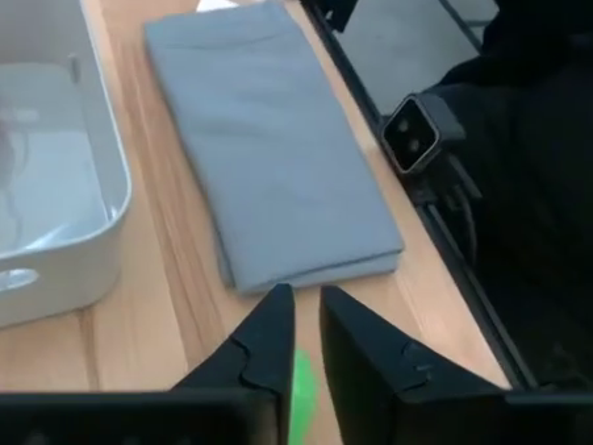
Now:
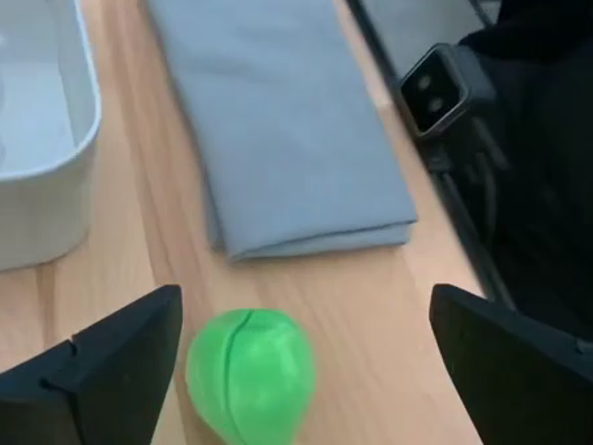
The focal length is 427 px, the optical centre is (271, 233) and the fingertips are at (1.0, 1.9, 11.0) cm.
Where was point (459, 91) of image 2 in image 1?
[434, 133]
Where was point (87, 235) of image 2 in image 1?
[118, 279]
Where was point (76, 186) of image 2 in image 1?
[113, 244]
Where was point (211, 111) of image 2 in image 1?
[217, 168]
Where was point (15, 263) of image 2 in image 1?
[62, 309]
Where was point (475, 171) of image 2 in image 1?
[454, 201]
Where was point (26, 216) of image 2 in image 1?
[76, 271]
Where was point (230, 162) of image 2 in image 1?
[236, 211]
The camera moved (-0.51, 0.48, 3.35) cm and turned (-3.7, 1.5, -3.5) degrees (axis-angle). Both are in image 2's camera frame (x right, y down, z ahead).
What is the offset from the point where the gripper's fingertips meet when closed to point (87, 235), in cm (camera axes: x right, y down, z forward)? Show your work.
Same point in image 1: (118, 279)
Lens distortion: small
With the camera's turn undone = (118, 279) rotated by (3.7, -1.5, 3.5) degrees = (104, 242)
Disparity in x = 104 - 87 = 17 px
Pixels from centre = 104 - 271 = -167 px
Depth = (focal length × move right - pixels from centre × move ahead) / disparity = (427 × (-0.51) - (-167) × 3.35) / 17 = (-217.77 - (-559.45)) / 17 = 341.68 / 17 = 20.1 cm
Right of the camera = (x - centre x) × depth / focal length = (87 - 271) × 20.1 / 427 = -8.7 cm
Down from the camera = (y - centre y) × depth / focal length = (235 - 233) × 20.1 / 427 = 0.1 cm
Offset = (right, down, depth) - fingertips = (-8.7, 0.1, 20.1) - (1.0, 1.9, 11.0) = (-9.7, -1.8, 9.1) cm
Is that point where the fingertips would close? no
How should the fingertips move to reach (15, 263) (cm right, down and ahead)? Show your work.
Same point in image 1: (62, 309)
Lens distortion: small
With the camera's turn undone = (62, 309) rotated by (3.7, -1.5, 3.5) degrees = (46, 268)
Disparity in x = 46 - 15 = 31 px
Pixels from centre = 46 - 271 = -225 px
Depth = (focal length × move right - pixels from centre × move ahead) / disparity = (427 × (-0.51) - (-225) × 3.35) / 31 = (-217.77 - (-753.75)) / 31 = 535.98 / 31 = 17.3 cm
Right of the camera = (x - centre x) × depth / focal length = (15 - 271) × 17.3 / 427 = -10.4 cm
Down from the camera = (y - centre y) × depth / focal length = (263 - 233) × 17.3 / 427 = 1.2 cm
Offset = (right, down, depth) - fingertips = (-10.4, 1.2, 17.3) - (1.0, 1.9, 11.0) = (-11.4, -0.7, 6.3) cm
Is that point where the fingertips would close? no
